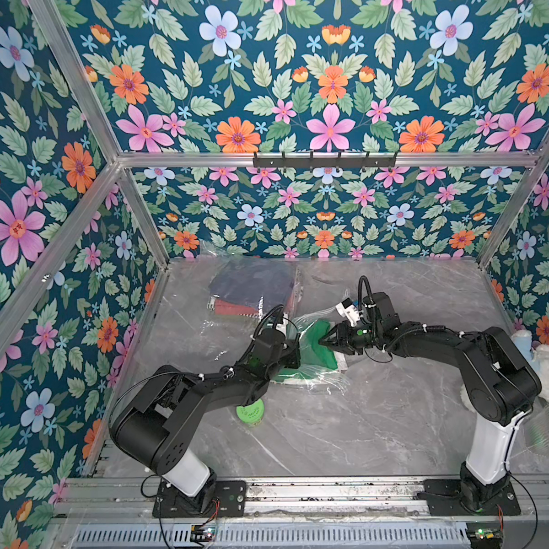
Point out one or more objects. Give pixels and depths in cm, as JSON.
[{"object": "bag of folded clothes", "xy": [239, 286], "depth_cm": 101.9}, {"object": "aluminium front rail", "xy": [86, 501], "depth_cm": 76.2}, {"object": "black hook rail", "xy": [283, 162], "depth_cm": 94.0}]
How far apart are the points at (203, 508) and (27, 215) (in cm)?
68.8
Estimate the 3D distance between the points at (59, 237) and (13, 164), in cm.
15.6
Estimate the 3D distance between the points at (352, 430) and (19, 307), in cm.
75.7
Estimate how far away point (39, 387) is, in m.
0.712
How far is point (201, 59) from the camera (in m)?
0.771
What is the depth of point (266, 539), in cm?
70.5
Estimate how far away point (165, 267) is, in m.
1.242
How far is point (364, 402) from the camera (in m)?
0.894
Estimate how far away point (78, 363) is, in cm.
83.0
